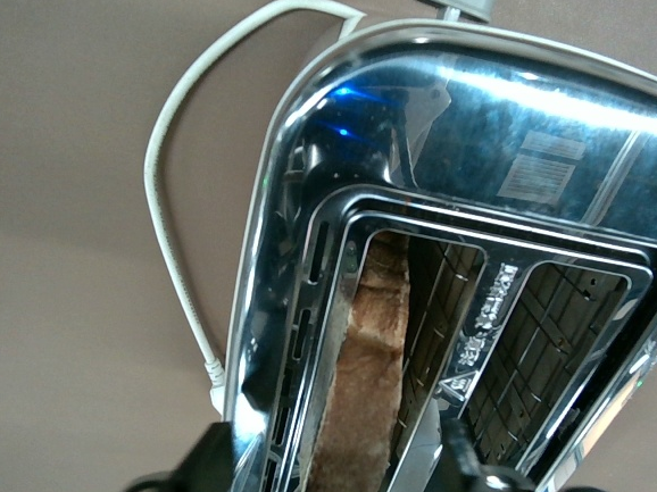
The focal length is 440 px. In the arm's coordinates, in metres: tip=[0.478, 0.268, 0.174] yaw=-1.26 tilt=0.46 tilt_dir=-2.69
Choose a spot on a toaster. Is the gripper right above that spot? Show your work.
Toaster: pixel (566, 142)
Going straight down, the gripper lands at: (338, 437)
Offset right in the image ≈ 0.064 m
Offset up in the image ≈ 0.108 m
Image right, in the arm's axes = (cos(yaw), sin(yaw)) = (cos(-1.26), sin(-1.26)) = (0.306, -0.952)
Image up, in the arm's axes = (-sin(yaw), cos(yaw)) = (0.952, 0.306)
Move = offset right × image right + offset up × image up = 0.064 × (0.306, -0.952) + 0.108 × (0.952, 0.306) = (0.122, -0.028) m
New position = tip + move = (0.478, 0.268) + (0.122, -0.028) = (0.600, 0.240) m
Length of the move = √(0.122² + (-0.028)²) = 0.125 m
Lined up (within 0.02 m)? 0.125 ≥ 0.02, so no
